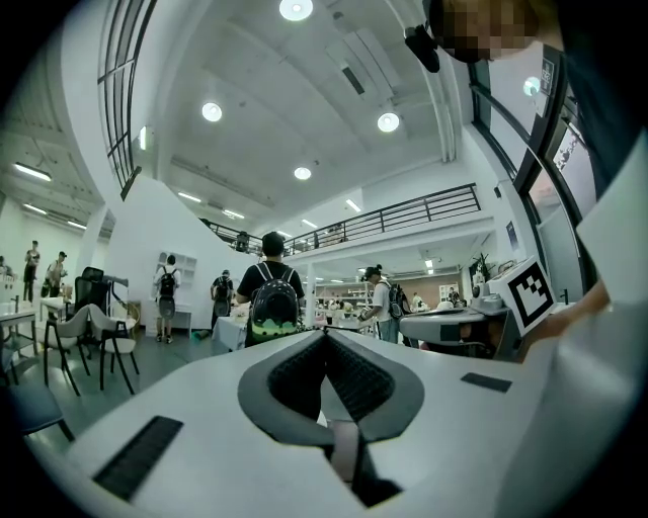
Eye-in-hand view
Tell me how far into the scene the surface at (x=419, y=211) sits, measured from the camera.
Estimated at 405.3 centimetres.
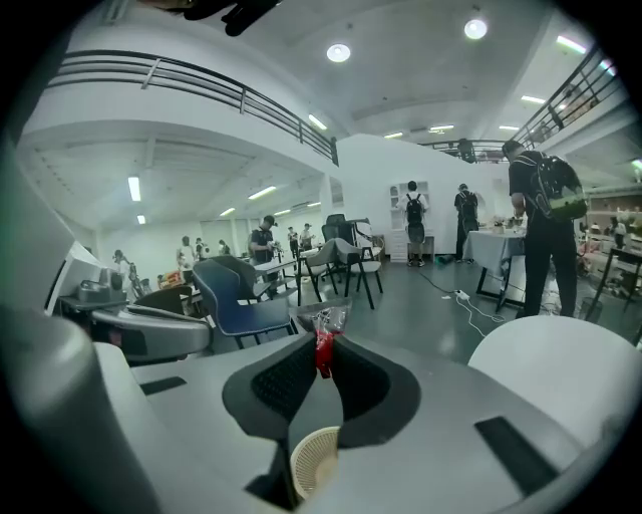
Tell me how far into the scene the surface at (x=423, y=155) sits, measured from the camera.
Estimated at 311.8 centimetres.
